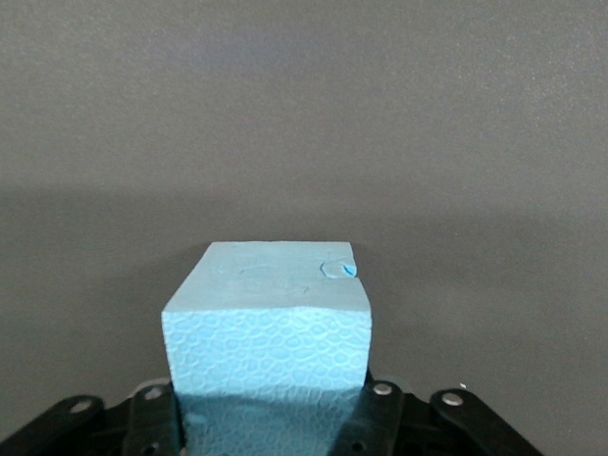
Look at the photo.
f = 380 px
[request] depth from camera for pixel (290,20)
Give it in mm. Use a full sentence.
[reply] Pixel (290,20) lies at roughly 146 mm from the camera.
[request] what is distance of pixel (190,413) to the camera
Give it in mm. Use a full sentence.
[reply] Along the camera's viewing axis, pixel (190,413) is 113 mm out.
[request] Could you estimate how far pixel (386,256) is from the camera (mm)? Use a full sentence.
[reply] The depth at pixel (386,256) is 166 mm.
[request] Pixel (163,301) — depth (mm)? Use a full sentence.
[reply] The range from the camera to pixel (163,301) is 170 mm.
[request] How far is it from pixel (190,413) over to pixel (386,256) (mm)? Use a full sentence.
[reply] A straight line from pixel (190,413) to pixel (386,256) would be 98 mm long.
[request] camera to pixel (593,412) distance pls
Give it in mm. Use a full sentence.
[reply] Pixel (593,412) has a depth from the camera of 184 mm.
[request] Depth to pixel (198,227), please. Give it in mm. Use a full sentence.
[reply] The depth of pixel (198,227) is 163 mm.
